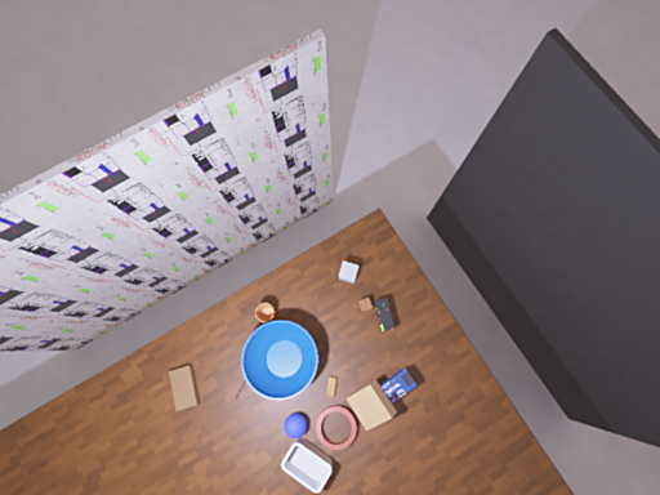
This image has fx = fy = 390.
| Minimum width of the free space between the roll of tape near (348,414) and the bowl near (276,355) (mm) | 84 millimetres |
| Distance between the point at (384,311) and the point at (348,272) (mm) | 137 millimetres |
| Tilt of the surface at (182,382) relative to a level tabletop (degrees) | 0 deg |
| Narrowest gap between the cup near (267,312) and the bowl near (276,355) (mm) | 13 millimetres |
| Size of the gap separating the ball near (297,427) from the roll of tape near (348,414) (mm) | 22 millimetres |
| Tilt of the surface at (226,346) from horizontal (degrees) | 0 deg |
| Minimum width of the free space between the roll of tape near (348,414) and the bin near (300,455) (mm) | 19 millimetres |
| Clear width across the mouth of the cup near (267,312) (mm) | 44 millimetres |
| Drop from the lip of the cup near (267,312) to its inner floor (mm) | 52 millimetres |
